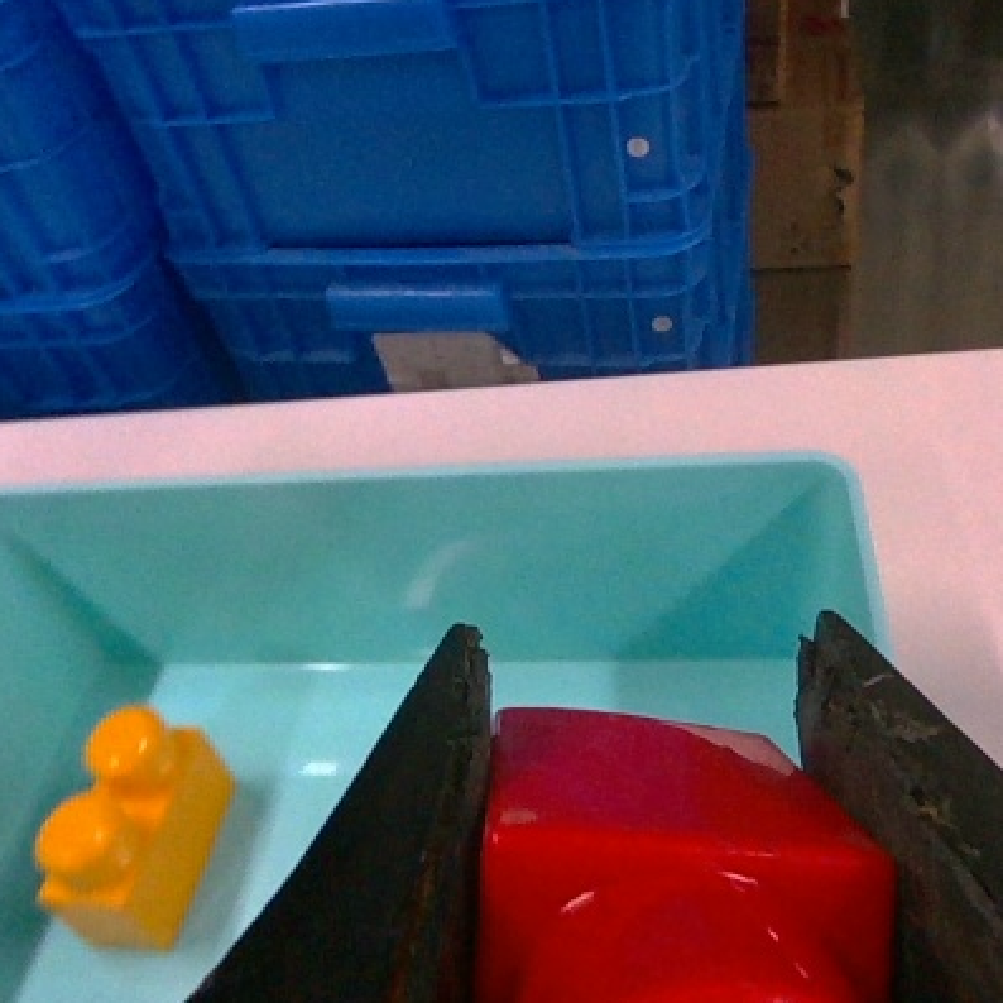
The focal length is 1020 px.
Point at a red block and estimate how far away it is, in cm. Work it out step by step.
Location: (678, 865)
Edge pixels: (481, 862), (893, 862)
Span in the image = 893 - 481 = 412 px
True span: about 3.2 cm
Depth = focal length * true span / span in the image = 1020 * 3.2 / 412 = 7.9 cm
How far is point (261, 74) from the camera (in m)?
0.503
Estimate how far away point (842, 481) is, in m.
0.314
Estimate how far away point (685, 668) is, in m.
0.382
